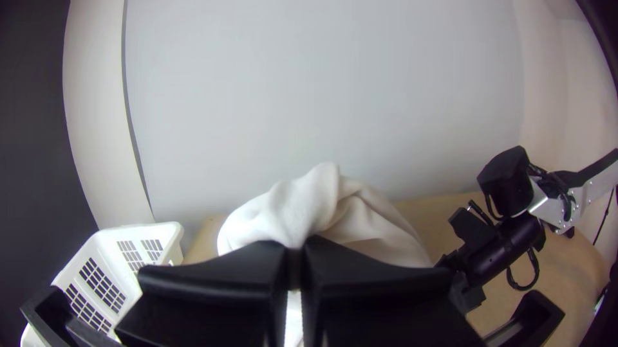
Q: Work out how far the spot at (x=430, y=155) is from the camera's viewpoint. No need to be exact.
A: 0.71m.
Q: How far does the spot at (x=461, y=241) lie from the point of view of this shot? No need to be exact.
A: 0.39m.
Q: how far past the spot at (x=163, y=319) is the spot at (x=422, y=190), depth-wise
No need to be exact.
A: 0.73m.
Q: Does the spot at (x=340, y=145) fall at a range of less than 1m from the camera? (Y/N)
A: Y.
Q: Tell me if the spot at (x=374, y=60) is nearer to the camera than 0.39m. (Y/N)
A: N.
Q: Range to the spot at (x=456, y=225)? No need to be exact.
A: 0.21m.
